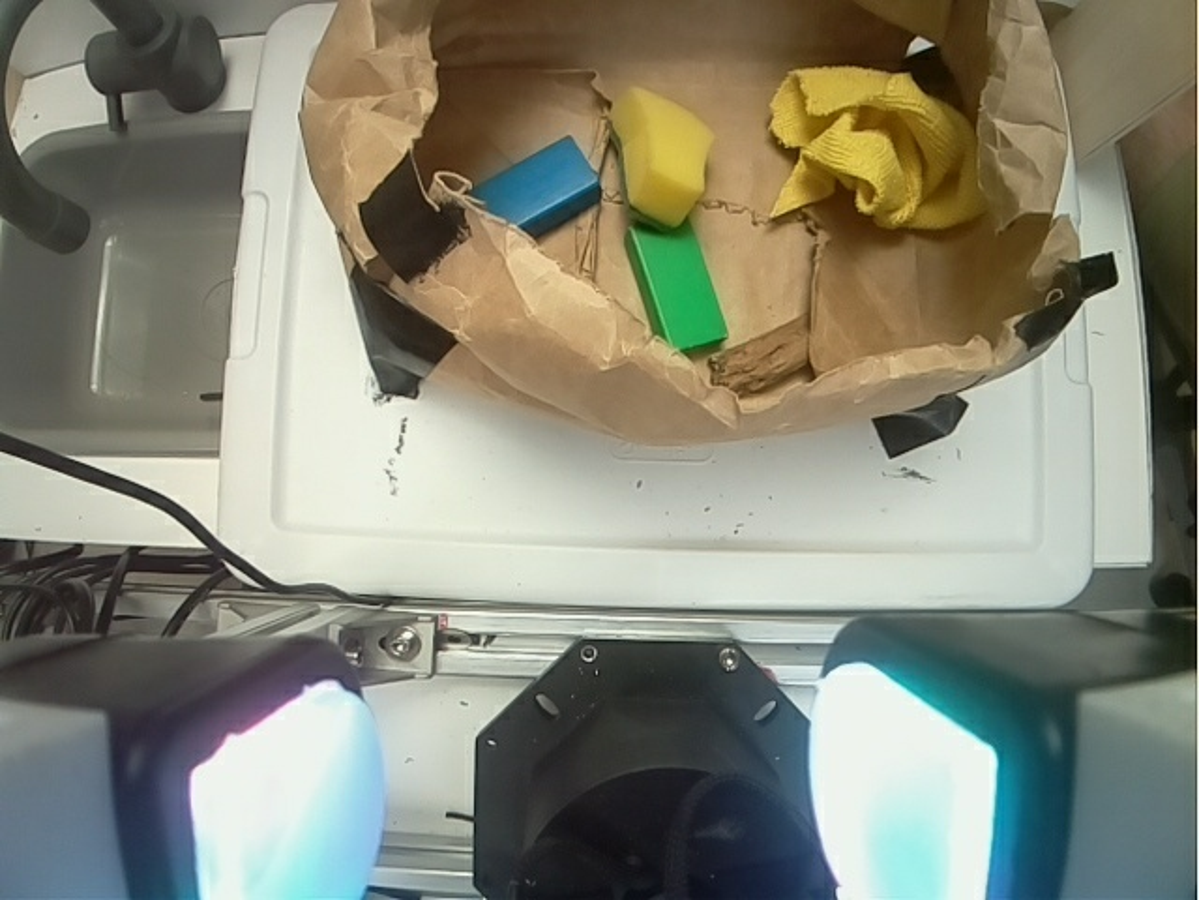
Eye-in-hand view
Q1. Tell me if the green sponge at (677, 285) is wider than 2 cm. Return JSON.
A1. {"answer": true}

Q2. Give the true size of the green sponge at (677, 285) along its longest axis. In cm, please. Return JSON.
A2. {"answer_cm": 5.8}

Q3. What is the distance between the green sponge at (677, 285) and the white tray at (564, 509), measured point to point, in cm? Return JSON.
A3. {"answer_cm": 10.9}

Q4. Do you think the grey sink at (113, 302) or the white tray at (564, 509) is closer to the camera? Return JSON.
A4. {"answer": "white tray"}

Q5. If I'm looking through this camera, how far away is the yellow sponge at (666, 154), in cm? Return JSON.
A5. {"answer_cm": 24.8}

